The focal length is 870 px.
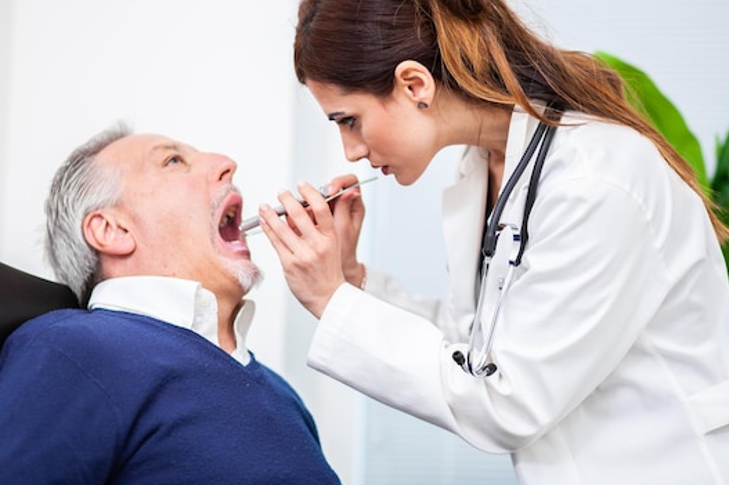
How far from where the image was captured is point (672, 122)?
6.57 feet

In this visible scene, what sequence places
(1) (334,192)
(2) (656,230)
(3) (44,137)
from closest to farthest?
(2) (656,230) → (1) (334,192) → (3) (44,137)

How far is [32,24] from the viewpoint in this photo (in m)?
2.10

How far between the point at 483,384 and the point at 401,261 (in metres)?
1.19

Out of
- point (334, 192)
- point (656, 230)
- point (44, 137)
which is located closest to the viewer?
point (656, 230)

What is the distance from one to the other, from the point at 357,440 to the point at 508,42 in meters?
1.33

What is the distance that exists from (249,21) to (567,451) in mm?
1378

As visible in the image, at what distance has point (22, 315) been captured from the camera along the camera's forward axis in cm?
141

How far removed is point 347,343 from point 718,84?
164 centimetres

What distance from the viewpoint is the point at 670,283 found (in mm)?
1208

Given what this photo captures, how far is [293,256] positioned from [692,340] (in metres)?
0.60

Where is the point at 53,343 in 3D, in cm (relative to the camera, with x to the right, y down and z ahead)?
(-45, 15, 124)

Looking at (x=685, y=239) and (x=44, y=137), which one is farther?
(x=44, y=137)

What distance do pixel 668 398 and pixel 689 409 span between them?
0.10 ft

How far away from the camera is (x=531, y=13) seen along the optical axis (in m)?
1.49

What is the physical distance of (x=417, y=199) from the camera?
2.41 meters

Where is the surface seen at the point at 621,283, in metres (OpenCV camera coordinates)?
(0.34, 0.06, 1.17)

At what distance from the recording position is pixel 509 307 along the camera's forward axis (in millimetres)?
1240

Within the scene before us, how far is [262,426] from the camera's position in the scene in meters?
1.37

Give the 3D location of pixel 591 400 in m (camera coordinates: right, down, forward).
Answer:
(0.33, 0.23, 1.28)

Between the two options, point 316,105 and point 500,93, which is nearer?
point 500,93

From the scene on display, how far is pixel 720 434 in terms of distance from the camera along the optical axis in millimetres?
1237

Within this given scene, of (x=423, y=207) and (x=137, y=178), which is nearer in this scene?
(x=137, y=178)
